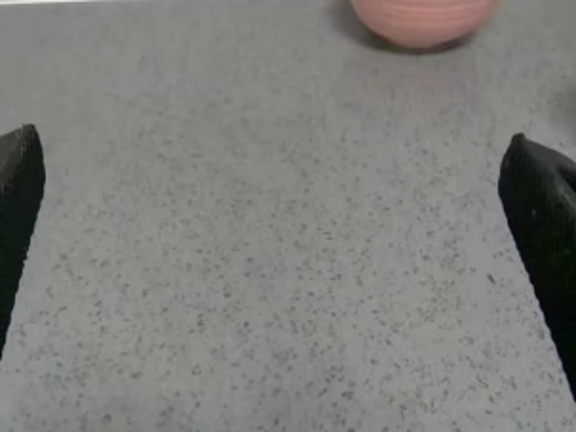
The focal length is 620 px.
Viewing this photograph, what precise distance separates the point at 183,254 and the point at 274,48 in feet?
0.89

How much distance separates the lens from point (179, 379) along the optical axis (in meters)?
0.32

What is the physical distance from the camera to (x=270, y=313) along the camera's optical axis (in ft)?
1.16

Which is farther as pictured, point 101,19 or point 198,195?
point 101,19

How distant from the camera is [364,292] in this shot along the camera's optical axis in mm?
368

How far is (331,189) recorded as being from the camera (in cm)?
43.2

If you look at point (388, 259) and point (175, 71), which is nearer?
point (388, 259)

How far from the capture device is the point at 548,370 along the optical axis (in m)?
0.33

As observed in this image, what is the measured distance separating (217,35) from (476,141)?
0.897ft

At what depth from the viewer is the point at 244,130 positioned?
1.580ft

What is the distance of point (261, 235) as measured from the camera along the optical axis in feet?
1.31

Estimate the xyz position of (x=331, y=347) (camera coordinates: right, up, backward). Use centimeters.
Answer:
(2.2, -7.0, -34.0)

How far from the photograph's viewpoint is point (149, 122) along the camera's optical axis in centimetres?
49.0

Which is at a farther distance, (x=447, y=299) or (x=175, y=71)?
(x=175, y=71)

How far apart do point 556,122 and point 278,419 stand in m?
0.32

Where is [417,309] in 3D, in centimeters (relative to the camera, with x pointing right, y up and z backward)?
(7.1, -5.2, -35.9)

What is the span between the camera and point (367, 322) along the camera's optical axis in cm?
35.2

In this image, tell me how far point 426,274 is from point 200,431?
16.1cm

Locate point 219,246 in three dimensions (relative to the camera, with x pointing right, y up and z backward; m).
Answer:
(-0.044, -0.019, -0.390)

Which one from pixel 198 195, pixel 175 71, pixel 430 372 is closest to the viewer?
pixel 430 372

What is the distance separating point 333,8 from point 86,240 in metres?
0.38

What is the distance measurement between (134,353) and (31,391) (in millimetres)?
56

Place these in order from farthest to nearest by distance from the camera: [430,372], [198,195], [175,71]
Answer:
[175,71] → [198,195] → [430,372]
